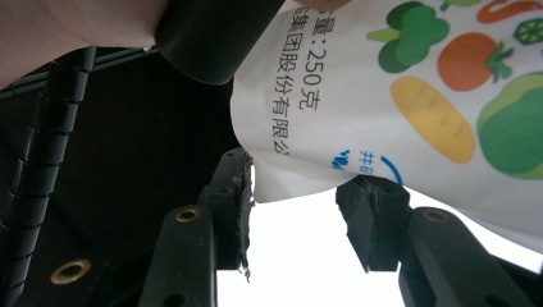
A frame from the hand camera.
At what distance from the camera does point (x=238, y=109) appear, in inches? roughly 4.0 in
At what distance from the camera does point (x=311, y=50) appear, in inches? roughly 3.8 in
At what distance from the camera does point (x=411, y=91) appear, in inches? roughly 2.7 in
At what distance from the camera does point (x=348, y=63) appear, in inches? roughly 3.0 in
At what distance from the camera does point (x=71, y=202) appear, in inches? roughly 35.5 in
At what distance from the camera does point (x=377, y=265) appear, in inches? roughly 3.3 in
